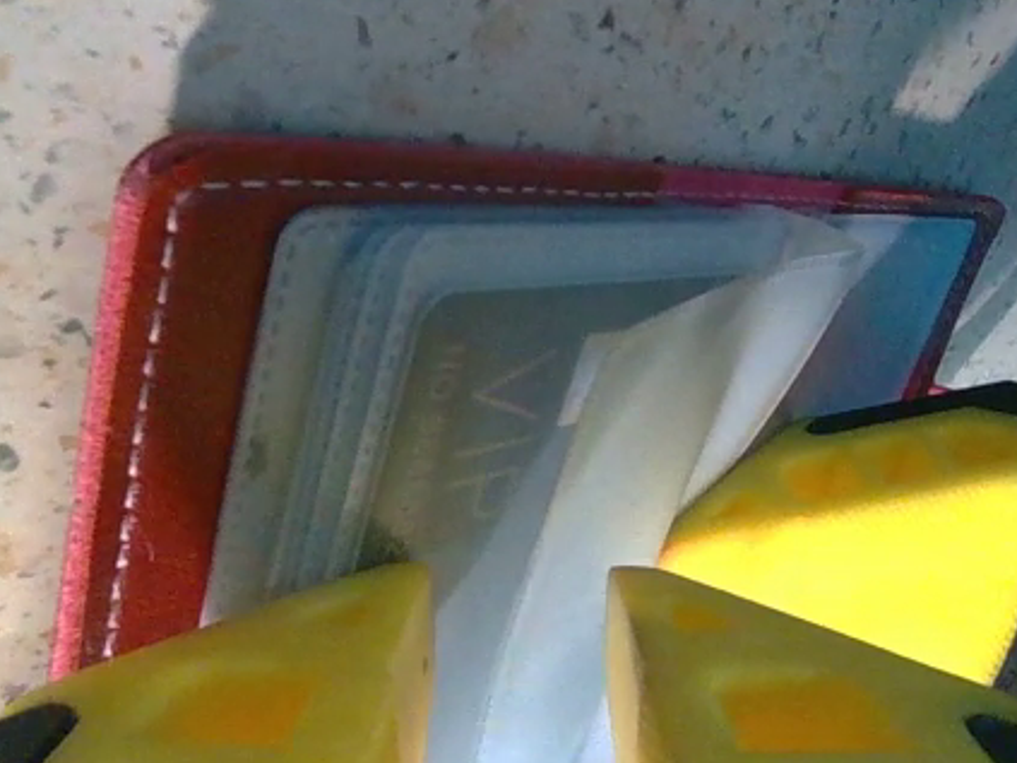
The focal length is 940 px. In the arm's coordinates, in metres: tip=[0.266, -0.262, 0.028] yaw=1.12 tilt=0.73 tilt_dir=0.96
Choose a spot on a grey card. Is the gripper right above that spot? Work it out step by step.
Grey card: pixel (460, 403)
Spot straight below the gripper: (454, 552)
Error right in the image ≈ 0.002 m
Error up in the image ≈ 0.020 m
Image right, in the arm's axes = (cos(yaw), sin(yaw)) = (cos(1.12), sin(1.12)) = (0.436, 0.900)
Image up, in the arm's axes = (-sin(yaw), cos(yaw)) = (-0.900, 0.436)
Move = error right * image right + error up * image up = 0.002 * (0.436, 0.900) + 0.020 * (-0.900, 0.436) = (-0.017, 0.011) m
Target = tip + move = (0.266, -0.262) + (-0.017, 0.011) = (0.249, -0.251) m
Length of the move = sqrt((-0.017)^2 + 0.011^2) = 0.02025 m
Lined up (within 0.02 m)? 0.02025 >= 0.02, so no
